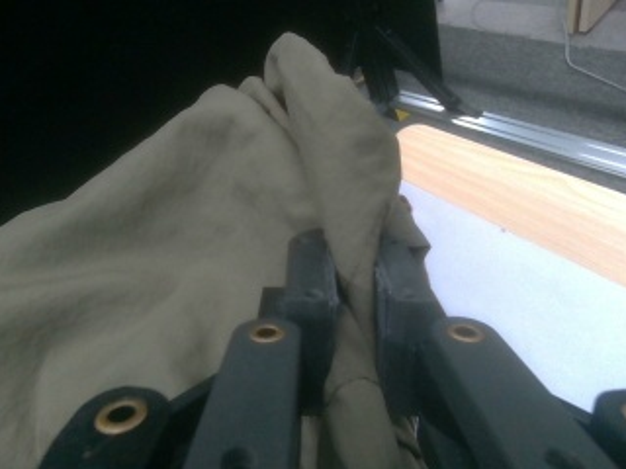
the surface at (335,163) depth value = 9.6 cm
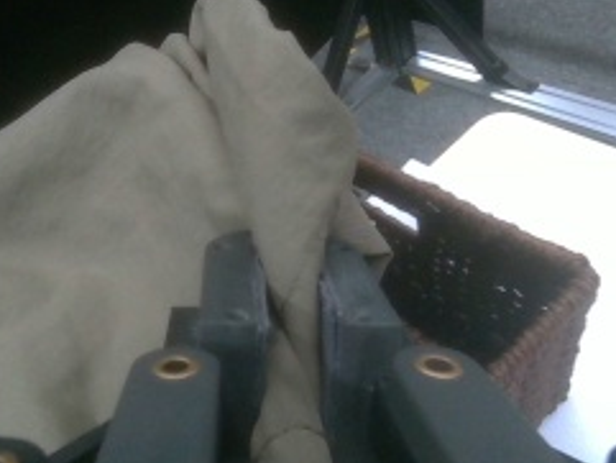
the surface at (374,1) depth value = 140.3 cm
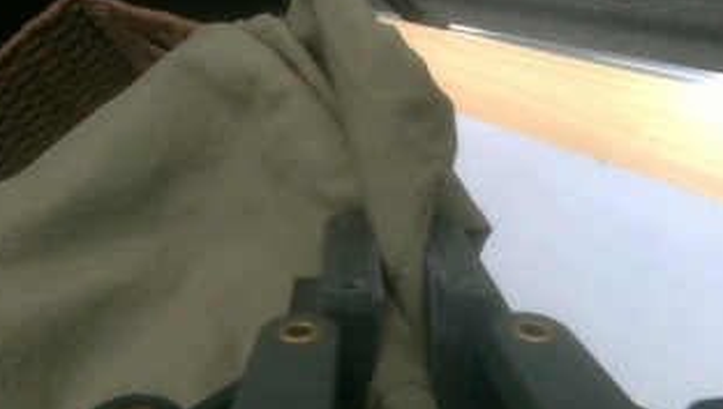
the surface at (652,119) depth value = 35.1 cm
